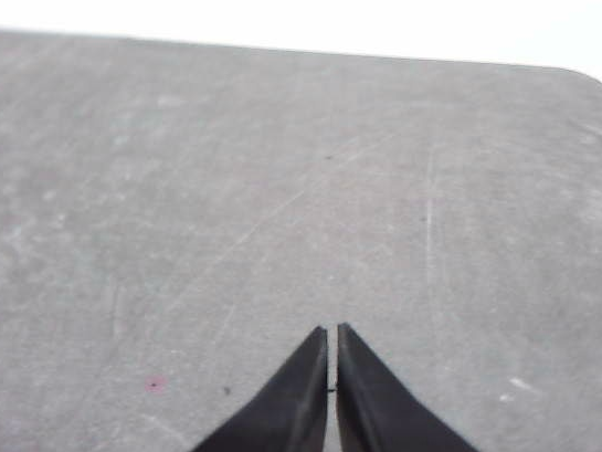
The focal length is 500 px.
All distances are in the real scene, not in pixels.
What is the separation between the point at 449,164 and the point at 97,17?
1.648 ft

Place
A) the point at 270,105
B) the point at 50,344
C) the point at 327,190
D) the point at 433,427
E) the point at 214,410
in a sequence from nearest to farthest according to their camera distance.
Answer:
the point at 433,427, the point at 214,410, the point at 50,344, the point at 327,190, the point at 270,105

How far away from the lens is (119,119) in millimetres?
493

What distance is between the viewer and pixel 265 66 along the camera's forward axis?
0.633 m

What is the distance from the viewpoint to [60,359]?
0.887 ft

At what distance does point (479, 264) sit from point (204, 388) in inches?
7.98

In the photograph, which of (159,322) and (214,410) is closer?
(214,410)

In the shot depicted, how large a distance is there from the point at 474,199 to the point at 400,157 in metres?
0.084

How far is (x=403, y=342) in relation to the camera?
0.288 meters

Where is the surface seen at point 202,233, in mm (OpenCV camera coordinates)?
(-70, 5, 359)

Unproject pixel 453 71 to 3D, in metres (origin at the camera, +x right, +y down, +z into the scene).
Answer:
(0.206, -0.209, 0.664)

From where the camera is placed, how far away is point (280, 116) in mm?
521

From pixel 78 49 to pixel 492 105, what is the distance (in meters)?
0.508

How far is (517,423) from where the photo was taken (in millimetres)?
249

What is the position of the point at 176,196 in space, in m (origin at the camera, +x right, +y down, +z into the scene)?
(-0.097, -0.023, 0.395)

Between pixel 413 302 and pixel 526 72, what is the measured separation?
0.509 metres

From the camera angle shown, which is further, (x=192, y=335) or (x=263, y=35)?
(x=263, y=35)

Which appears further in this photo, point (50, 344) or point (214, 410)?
point (50, 344)

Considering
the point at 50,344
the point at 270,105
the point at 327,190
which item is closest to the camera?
the point at 50,344

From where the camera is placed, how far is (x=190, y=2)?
655 mm

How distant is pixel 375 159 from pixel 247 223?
151 mm

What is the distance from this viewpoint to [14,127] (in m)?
0.469

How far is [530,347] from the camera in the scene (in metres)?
0.288
